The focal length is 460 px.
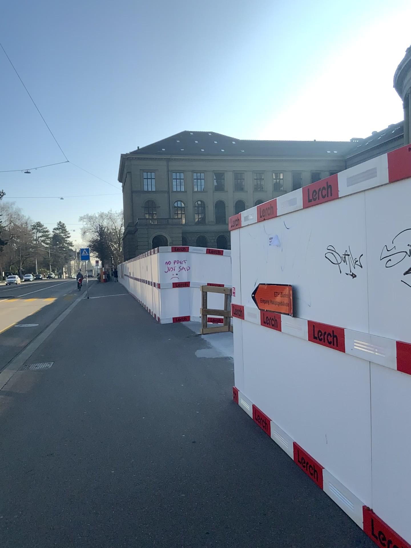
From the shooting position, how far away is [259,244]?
4484 millimetres

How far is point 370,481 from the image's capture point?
2.51m

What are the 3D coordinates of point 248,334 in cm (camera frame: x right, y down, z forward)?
(45, 69, 473)

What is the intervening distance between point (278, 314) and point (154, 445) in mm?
1550

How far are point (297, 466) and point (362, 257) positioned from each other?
5.62 ft

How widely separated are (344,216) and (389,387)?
102 centimetres

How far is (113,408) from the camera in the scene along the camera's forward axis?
4828 millimetres

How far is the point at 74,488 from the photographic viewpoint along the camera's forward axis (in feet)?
10.6

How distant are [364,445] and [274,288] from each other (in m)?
1.57

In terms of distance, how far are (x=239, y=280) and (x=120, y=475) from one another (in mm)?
2242

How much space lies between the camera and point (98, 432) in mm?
4246

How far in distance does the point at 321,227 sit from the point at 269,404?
1.92m

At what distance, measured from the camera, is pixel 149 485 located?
10.5 feet

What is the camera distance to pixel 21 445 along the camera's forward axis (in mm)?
4035

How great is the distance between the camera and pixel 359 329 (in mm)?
2619

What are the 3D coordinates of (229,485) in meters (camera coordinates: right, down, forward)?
(0.17, 1.52, 3.16)

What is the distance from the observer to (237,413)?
4672mm

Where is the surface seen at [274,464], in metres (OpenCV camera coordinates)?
(0.53, 1.49, 3.45)
